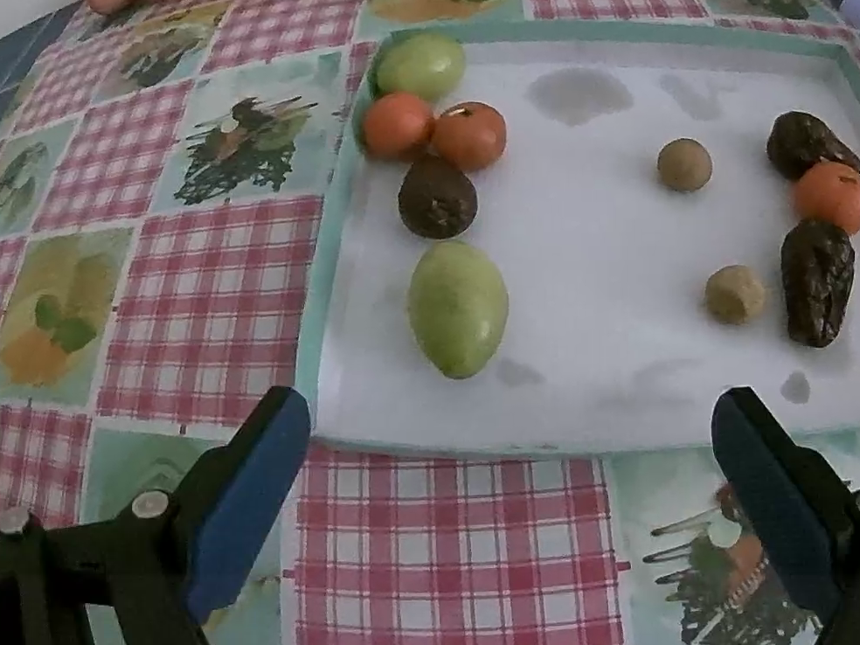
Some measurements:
* **the green mango at (458,298) to the white tray at (608,357) straight line:** 6.9cm
* **the green mango at (458,298) real width:** 3.8cm
